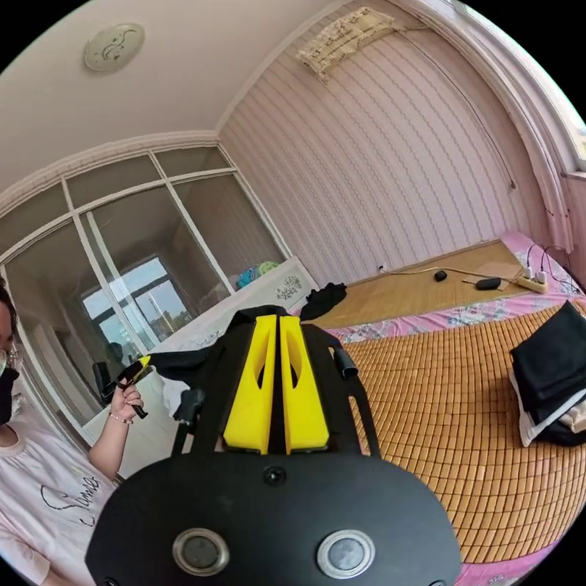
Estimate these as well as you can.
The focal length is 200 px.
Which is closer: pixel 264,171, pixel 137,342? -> pixel 137,342
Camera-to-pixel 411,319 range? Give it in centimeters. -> 110 centimeters
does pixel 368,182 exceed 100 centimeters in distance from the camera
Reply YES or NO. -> YES
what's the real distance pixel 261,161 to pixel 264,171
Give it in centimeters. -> 13 centimeters
